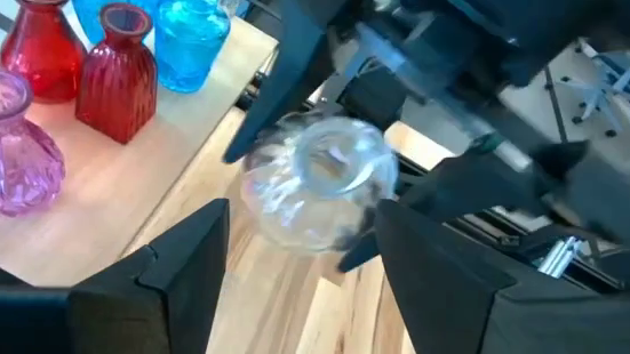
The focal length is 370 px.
Does a 30 millimetres opening suffice to grasp the ribbed red vase @ 118,87 across its width? no
Estimate the camera's range to the ribbed red vase @ 118,87. Reply in plain English. Roughly 288 millimetres from the viewpoint.
